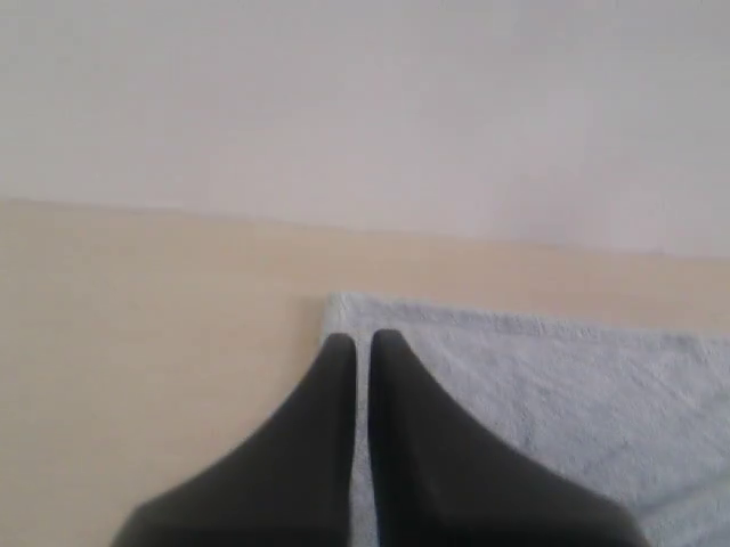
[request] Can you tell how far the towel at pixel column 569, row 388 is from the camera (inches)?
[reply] 19.2 in
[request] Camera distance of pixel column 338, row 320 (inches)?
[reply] 21.0 in
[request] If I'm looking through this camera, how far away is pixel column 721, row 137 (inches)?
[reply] 23.2 in
